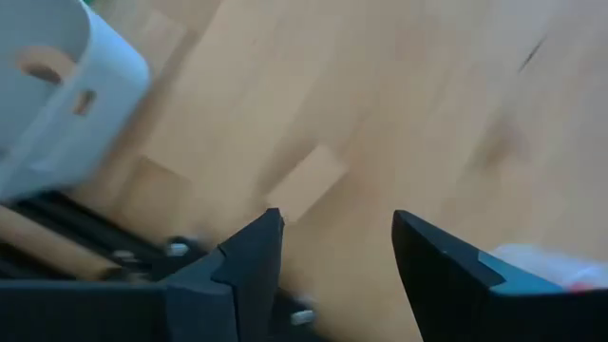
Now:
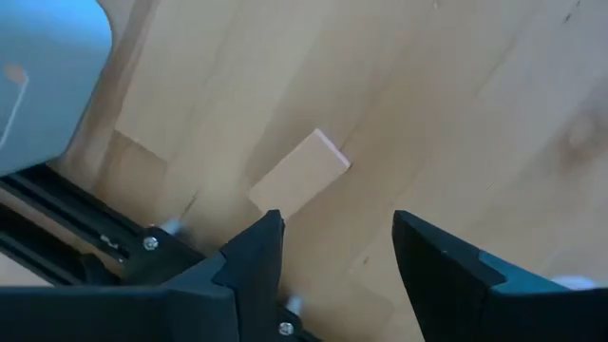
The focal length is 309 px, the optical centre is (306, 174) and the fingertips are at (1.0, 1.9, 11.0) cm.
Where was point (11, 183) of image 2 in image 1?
[30, 207]
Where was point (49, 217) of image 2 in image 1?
[67, 236]
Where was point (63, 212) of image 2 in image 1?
[81, 231]
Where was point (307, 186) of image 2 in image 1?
[311, 192]
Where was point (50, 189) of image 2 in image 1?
[69, 211]
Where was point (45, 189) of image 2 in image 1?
[64, 210]
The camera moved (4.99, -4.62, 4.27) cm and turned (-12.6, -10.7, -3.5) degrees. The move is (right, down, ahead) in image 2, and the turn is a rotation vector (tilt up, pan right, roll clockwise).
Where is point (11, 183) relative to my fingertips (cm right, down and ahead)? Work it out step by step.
Same point in image 1: (30, 207)
Lens distortion: small
Corrected for the turn = (30, 207) rotated by (12.6, 10.7, 3.5) degrees = (119, 126)
Disparity in x = 119 - 11 = 108 px
Pixels from centre = 119 - 306 = -187 px
Depth = (focal length * move right - pixels from centre * move ahead) / disparity = (309 * 4.99 - (-187) * 4.27) / 108 = (1541.91 - (-798.49)) / 108 = 2340.4 / 108 = 21.7 cm
Right of the camera ≈ -21.0 cm
Down from the camera ≈ 0.7 cm
Offset = (right, down, depth) - fingertips = (-21.0, 0.7, 21.7) - (1.0, 1.9, 11.0) = (-22.0, -1.2, 10.7) cm
Would the fingertips close on that exact spot? no
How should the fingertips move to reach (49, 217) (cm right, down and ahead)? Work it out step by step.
Same point in image 1: (67, 236)
Lens distortion: small
Corrected for the turn = (67, 236) rotated by (12.6, 10.7, 3.5) degrees = (150, 153)
Disparity in x = 150 - 49 = 101 px
Pixels from centre = 150 - 306 = -156 px
Depth = (focal length * move right - pixels from centre * move ahead) / disparity = (309 * 4.99 - (-156) * 4.27) / 101 = (1541.91 - (-666.12)) / 101 = 2208.03 / 101 = 21.9 cm
Right of the camera ≈ -18.5 cm
Down from the camera ≈ 3.1 cm
Offset = (right, down, depth) - fingertips = (-18.5, 3.1, 21.9) - (1.0, 1.9, 11.0) = (-19.5, 1.2, 10.9) cm
Would the fingertips close on that exact spot? no
